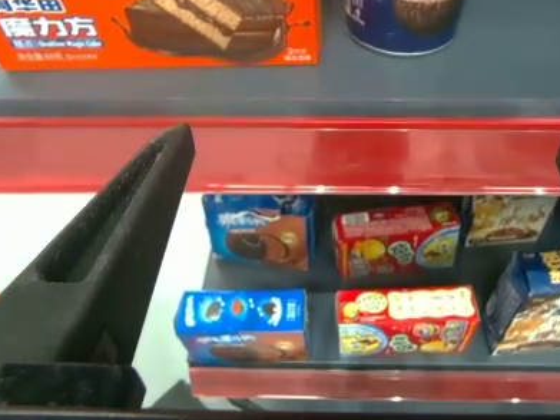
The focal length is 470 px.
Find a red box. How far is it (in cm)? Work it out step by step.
Pixel: (403, 321)
Opposite edges: (339, 324), (480, 318)
Span in pixels = √((480 - 339)² + (324 - 318)²) = 141 px
Real span ≈ 14.6 cm
Depth = focal length × real span / span in pixels = 470 × 14.6 / 141 = 48.7 cm
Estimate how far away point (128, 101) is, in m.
0.236
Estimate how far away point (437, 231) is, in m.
0.548
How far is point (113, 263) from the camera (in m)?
0.084
